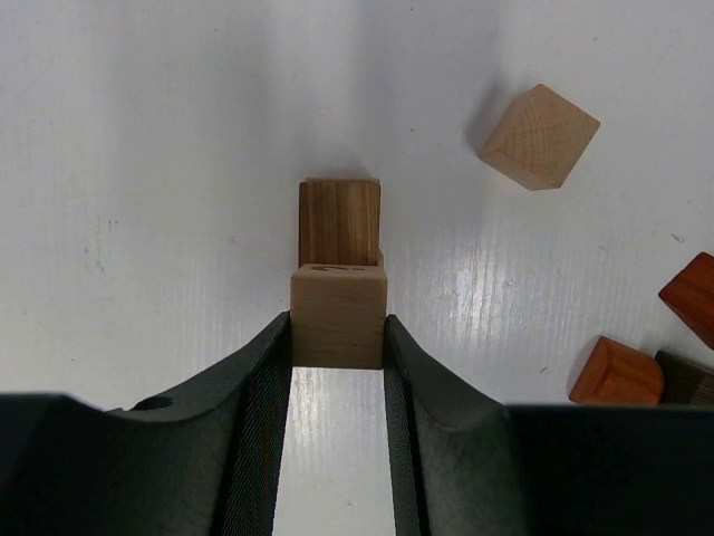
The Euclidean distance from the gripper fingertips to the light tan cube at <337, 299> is 0.020 m.
